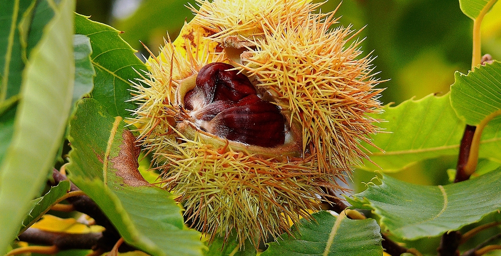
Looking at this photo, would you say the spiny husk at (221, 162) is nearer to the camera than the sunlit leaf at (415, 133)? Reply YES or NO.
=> YES
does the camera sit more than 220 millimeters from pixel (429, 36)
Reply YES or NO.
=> YES
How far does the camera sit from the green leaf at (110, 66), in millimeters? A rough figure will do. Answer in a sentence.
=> From the lens, the green leaf at (110, 66) is about 240 millimeters away.
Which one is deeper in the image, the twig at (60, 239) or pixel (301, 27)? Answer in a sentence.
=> Of pixel (301, 27) and the twig at (60, 239), the camera is farther from the twig at (60, 239).
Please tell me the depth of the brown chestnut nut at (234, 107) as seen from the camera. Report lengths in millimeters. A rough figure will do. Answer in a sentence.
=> The distance between the lens and the brown chestnut nut at (234, 107) is 209 millimeters.
